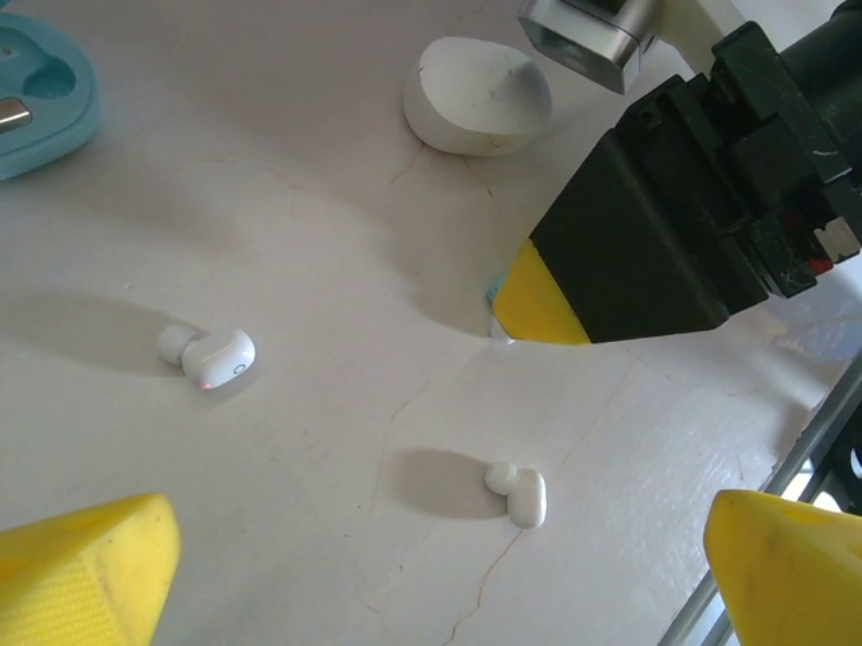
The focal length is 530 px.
**Taking rightward in the camera view as positive, is the sideways position of the earbud at <213, 357> minus that of the gripper positive or negative?**
negative

**Would cropping away the right half of this picture keep the part of the light blue plastic case at <49, 90> in view?**
yes

